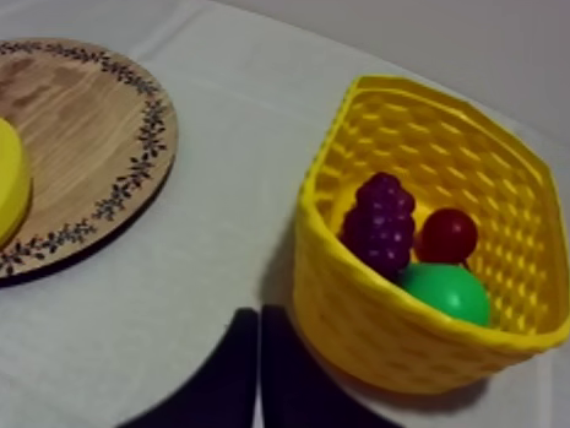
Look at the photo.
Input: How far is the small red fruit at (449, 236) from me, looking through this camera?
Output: It's roughly 35.3 centimetres from the lens.
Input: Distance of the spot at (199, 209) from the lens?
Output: It's 34.6 centimetres away.
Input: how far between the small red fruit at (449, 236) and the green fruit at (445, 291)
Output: Close to 8.0 centimetres.
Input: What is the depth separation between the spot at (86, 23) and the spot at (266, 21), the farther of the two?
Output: 9.9 centimetres more distance.
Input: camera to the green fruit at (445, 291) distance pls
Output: Close to 28.4 centimetres.
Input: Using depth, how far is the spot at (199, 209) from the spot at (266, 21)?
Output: Approximately 34.4 centimetres.
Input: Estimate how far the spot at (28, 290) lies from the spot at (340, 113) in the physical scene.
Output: About 22.4 centimetres apart.
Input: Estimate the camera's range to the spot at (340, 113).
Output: Somewhere near 28.9 centimetres.
